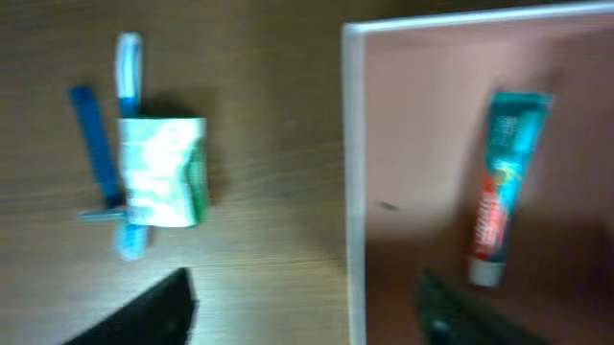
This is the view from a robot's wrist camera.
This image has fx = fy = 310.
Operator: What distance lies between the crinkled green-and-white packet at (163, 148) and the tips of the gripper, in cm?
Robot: The fingertips are 17.7 centimeters from the crinkled green-and-white packet at (163, 148).
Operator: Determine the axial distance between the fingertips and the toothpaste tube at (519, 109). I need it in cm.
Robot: 14.1 centimeters forward.
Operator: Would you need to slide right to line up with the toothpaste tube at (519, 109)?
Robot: Yes.
